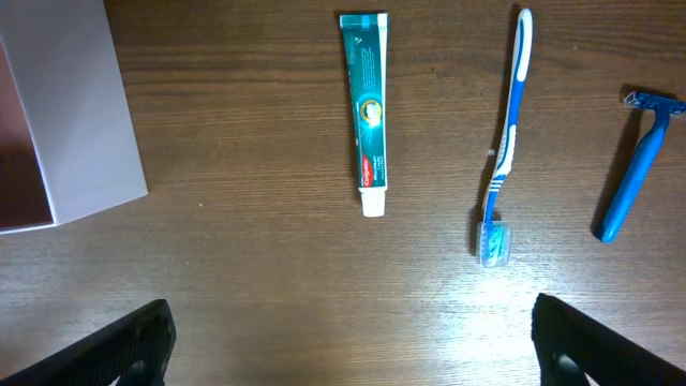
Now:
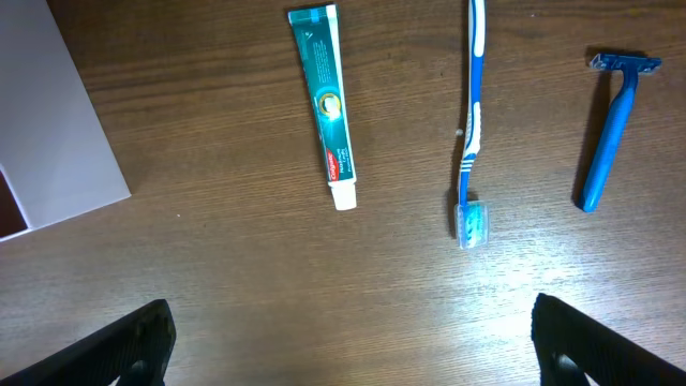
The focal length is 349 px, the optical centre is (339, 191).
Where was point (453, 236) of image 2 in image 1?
[473, 253]
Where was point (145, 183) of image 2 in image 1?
[170, 169]
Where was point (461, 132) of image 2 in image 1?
[493, 152]
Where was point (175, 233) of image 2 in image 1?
[194, 222]
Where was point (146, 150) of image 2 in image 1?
[176, 135]
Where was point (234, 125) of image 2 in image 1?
[269, 121]
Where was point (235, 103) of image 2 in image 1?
[273, 98]
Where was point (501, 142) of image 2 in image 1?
[530, 166]
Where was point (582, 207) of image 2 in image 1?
[601, 237]
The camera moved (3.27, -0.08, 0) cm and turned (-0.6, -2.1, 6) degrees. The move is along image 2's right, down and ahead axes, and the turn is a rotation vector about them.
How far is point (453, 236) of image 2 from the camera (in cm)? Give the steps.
Match in image 1: (473, 253)
Lens distortion: small
Without the rotation = (473, 253) rotated by (0.6, 2.1, -6) degrees = (493, 235)
Parallax in x = 493 - 453 = 40 px
Pixels from centre = 493 - 339 = 154 px
Depth = (focal length · move right - pixels from centre · move ahead) / parallax = (349 · 3.27 - 154 · 0) / 40 = (1141.23 - 0) / 40 = 1141.23 / 40 = 28.5 cm
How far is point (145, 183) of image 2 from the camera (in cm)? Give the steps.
Match in image 1: (170, 169)
Lens distortion: small
Without the rotation = (170, 169) rotated by (0.6, 2.1, -6) degrees = (184, 183)
Parallax in x = 184 - 145 = 39 px
Pixels from centre = 184 - 339 = -155 px
Depth = (focal length · move right - pixels from centre · move ahead) / parallax = (349 · 3.27 - (-155) · 0) / 39 = (1141.23 - 0) / 39 = 1141.23 / 39 = 29.3 cm
